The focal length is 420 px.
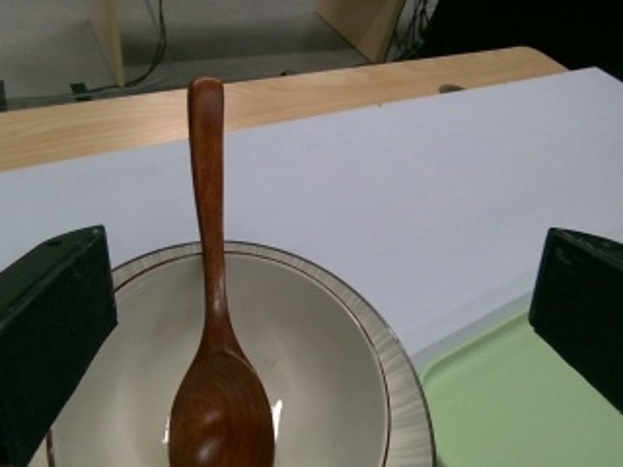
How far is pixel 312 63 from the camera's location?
190.8 centimetres

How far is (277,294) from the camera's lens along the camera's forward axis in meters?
0.188

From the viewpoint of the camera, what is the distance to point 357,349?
0.170 metres

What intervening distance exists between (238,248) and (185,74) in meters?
1.657

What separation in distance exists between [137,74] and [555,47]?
1391mm

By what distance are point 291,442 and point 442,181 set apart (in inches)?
10.20

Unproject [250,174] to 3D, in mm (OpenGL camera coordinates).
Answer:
(-48, 46, -325)

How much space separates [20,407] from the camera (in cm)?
5.7

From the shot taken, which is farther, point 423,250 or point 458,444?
point 423,250

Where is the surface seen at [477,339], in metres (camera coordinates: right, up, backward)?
(0.097, -0.063, -0.256)

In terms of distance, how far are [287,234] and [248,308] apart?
0.352 ft

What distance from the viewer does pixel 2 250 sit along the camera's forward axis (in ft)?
0.775

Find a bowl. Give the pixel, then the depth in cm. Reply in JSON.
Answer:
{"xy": [333, 368], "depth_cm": 18.1}

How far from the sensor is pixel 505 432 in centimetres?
23.5

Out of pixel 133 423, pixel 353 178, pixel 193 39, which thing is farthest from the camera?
pixel 193 39

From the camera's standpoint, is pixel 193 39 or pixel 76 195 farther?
pixel 193 39

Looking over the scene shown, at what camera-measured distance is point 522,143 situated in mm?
442

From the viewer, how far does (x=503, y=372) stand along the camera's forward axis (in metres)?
0.258
